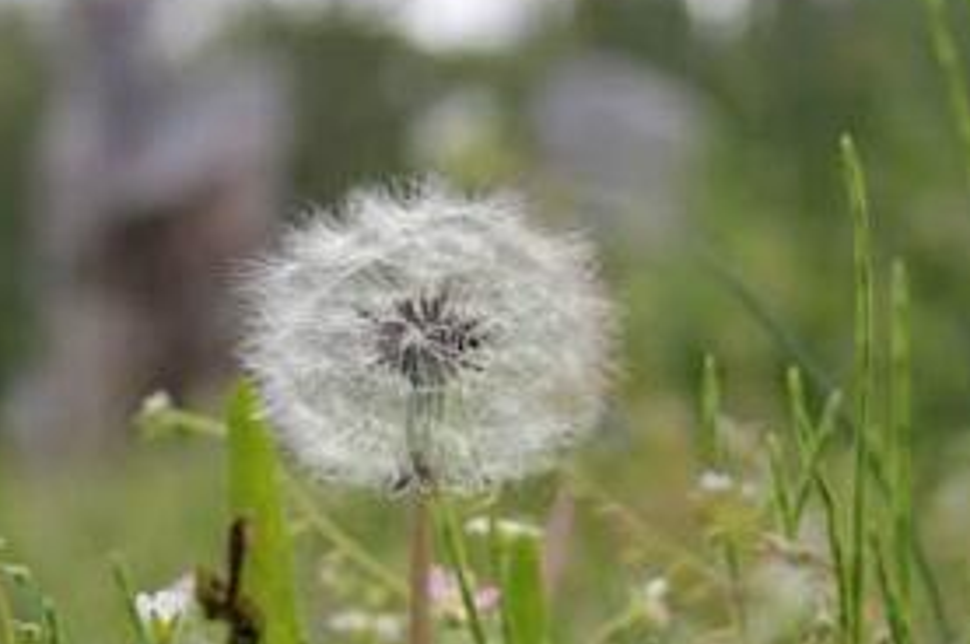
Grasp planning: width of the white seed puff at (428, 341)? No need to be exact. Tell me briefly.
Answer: 46 mm, roughly.
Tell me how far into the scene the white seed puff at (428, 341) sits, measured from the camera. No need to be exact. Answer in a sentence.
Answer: The white seed puff at (428, 341) sits about 543 mm away.
